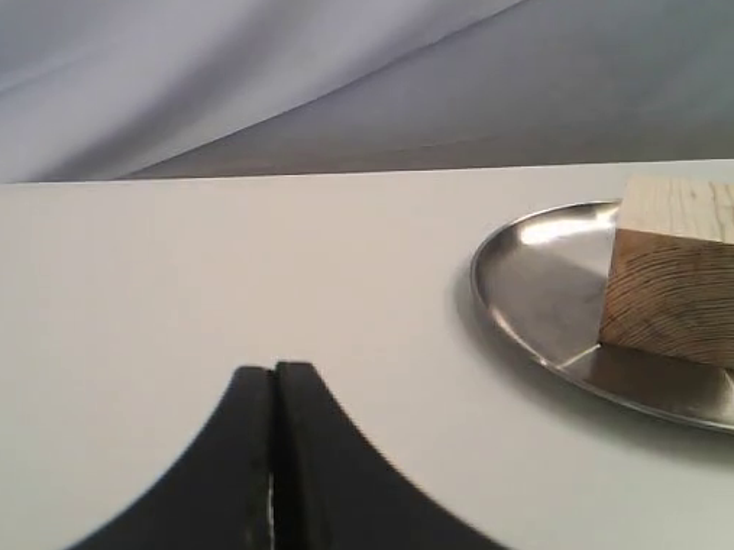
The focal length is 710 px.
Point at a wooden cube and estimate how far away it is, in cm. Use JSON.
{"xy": [676, 280], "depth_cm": 39.6}
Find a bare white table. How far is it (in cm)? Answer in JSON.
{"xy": [26, 316], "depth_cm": 49.8}
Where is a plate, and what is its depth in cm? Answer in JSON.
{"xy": [532, 288], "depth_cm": 48.1}
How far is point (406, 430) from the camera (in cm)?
37.5
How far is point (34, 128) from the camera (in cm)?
82.9
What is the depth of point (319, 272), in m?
0.52
